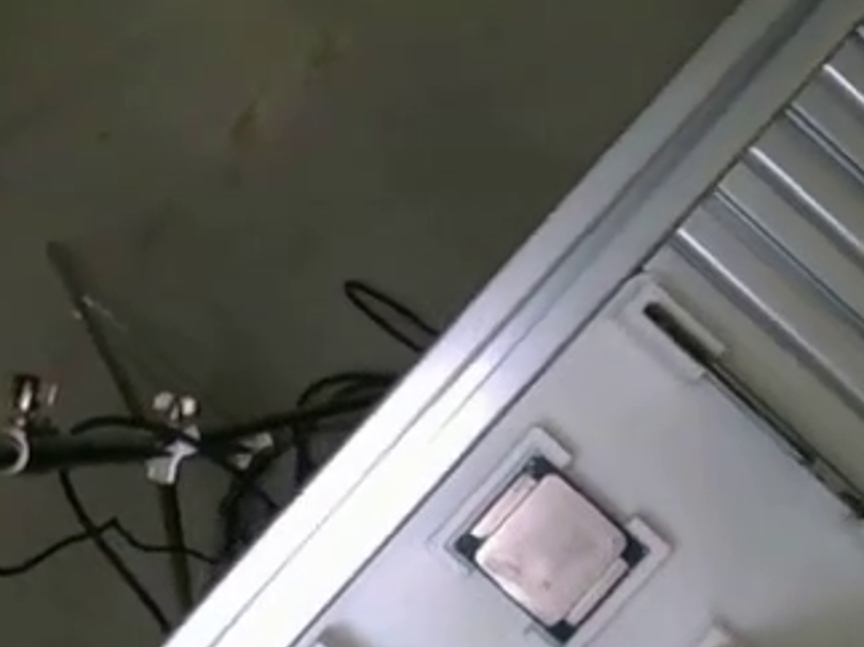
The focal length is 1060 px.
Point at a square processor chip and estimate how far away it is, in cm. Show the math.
Pixel: (547, 544)
Endpoints: (496, 500), (605, 598)
Apparent span = √((605 - 496)² + (598 - 500)²) = 147 px
True span ≈ 5.1 cm
Depth = focal length × true span / apparent span = 1060 × 5.1 / 147 = 36.8 cm
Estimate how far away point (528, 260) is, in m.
0.385
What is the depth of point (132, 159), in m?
1.265
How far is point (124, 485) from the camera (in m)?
1.248
